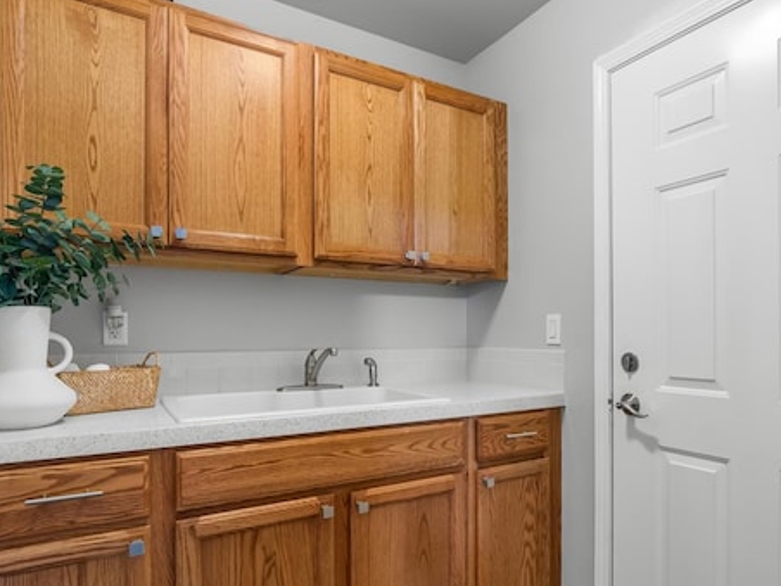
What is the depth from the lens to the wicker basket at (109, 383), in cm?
157.0
